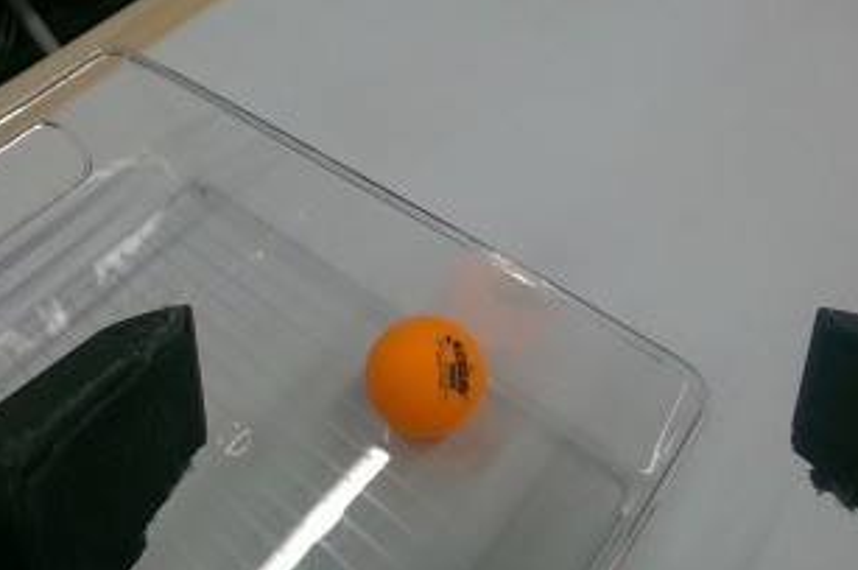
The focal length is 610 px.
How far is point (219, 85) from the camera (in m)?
0.360
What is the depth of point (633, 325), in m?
0.242
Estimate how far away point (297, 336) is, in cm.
25.5
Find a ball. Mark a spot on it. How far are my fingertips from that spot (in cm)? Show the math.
Where the fingertips would meet: at (496, 328), depth ≈ 11.4 cm
Ball: at (426, 378), depth ≈ 19.0 cm
Ahead = object depth - fingertip depth = 19.0 - 11.4 = 7.6 cm
Right of the fingertips ≈ -1.5 cm
Down from the fingertips ≈ 2.1 cm
Distance = sqrt(ahead^2 + right^2 + down^2) = sqrt(7.6^2 + (-1.5)^2 + 2.1^2) = 8.0 cm
